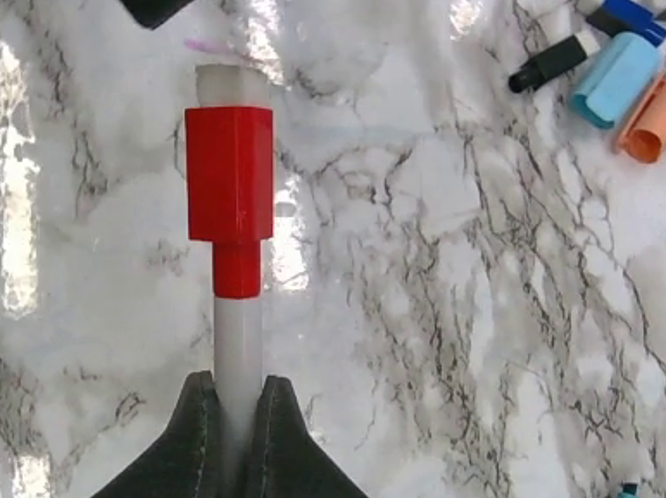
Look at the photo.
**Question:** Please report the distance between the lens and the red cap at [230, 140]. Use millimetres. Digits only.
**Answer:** 114

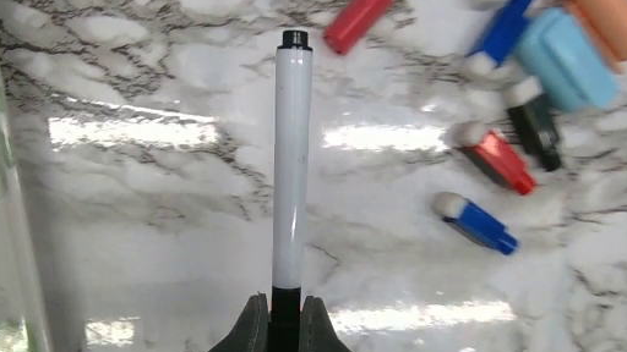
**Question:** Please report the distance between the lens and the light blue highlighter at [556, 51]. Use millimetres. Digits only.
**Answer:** 190

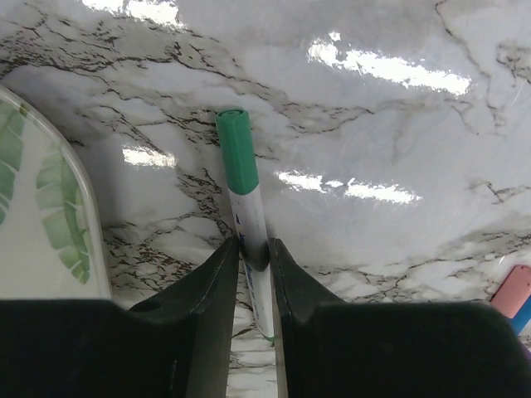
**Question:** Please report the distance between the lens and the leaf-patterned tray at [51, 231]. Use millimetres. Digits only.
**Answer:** 132

